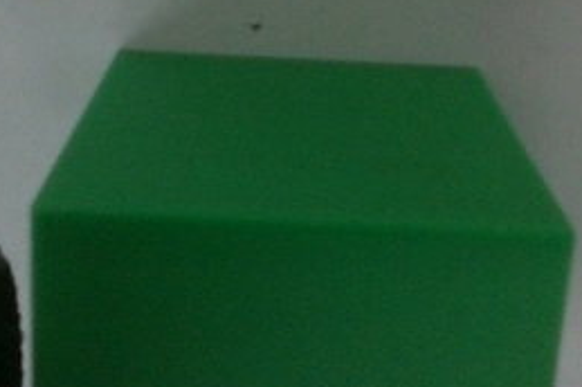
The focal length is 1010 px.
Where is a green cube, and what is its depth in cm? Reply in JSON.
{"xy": [306, 235], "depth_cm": 10.5}
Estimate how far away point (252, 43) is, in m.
0.150
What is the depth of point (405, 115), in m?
0.136
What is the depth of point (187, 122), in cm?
12.8
